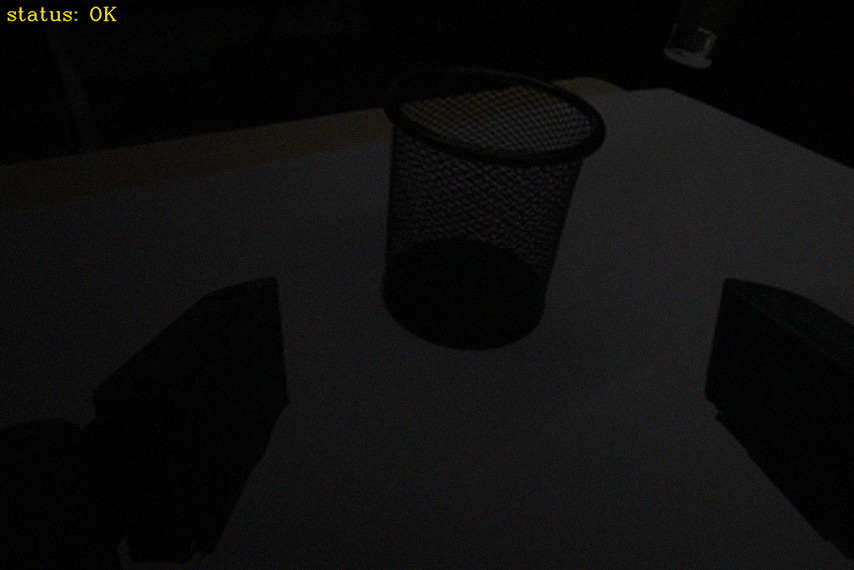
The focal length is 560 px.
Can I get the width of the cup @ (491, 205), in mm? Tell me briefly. Probably around 76 mm.
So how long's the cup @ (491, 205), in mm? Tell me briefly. Roughly 127 mm.
